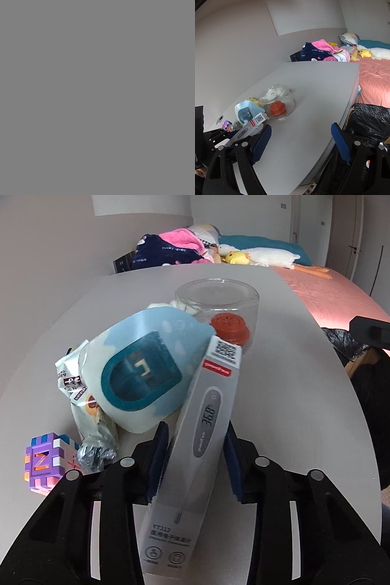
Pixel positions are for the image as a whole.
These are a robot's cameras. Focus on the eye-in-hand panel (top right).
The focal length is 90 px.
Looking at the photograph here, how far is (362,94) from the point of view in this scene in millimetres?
651

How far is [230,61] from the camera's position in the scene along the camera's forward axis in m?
0.385

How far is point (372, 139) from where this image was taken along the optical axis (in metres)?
0.277

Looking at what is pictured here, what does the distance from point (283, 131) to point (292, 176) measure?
107mm

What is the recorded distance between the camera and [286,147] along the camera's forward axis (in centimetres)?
16.7

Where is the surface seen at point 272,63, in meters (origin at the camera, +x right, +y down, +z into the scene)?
(-0.139, -0.231, 0.581)

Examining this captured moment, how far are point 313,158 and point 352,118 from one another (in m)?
0.254

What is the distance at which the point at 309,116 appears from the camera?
0.212m

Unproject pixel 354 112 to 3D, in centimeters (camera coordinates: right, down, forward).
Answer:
(23.3, 5.6, 28.6)

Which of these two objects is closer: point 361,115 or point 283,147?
point 283,147

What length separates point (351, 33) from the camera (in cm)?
130.2

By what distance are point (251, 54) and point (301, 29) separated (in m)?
0.529

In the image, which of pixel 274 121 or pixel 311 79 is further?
pixel 311 79

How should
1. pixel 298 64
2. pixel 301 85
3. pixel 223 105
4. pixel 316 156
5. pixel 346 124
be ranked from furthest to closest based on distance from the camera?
pixel 298 64
pixel 223 105
pixel 301 85
pixel 346 124
pixel 316 156

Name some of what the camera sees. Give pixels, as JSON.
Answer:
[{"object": "crinkly black plastic trash bag", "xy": [380, 120]}, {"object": "round clear plastic tub", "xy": [279, 108]}]

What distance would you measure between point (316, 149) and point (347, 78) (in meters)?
0.256

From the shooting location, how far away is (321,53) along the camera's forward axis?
58.2 centimetres

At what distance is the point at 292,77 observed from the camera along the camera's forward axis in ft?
1.340
